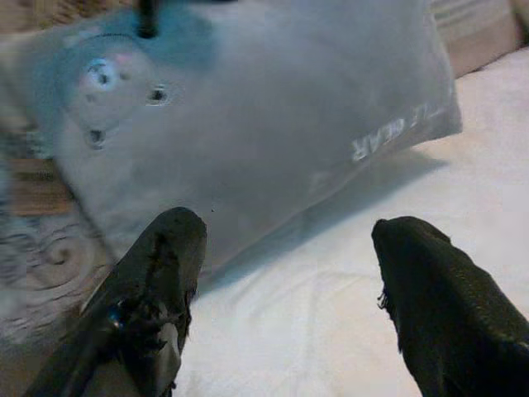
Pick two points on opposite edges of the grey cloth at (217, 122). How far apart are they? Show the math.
Actual span ≈ 38.8 cm
Edges: (62, 172), (444, 50)
Apparent span = sqrt((444 - 62)^2 + (172 - 50)^2) = 401 px
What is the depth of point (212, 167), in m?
0.28
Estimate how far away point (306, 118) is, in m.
0.29
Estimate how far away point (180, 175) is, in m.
0.27
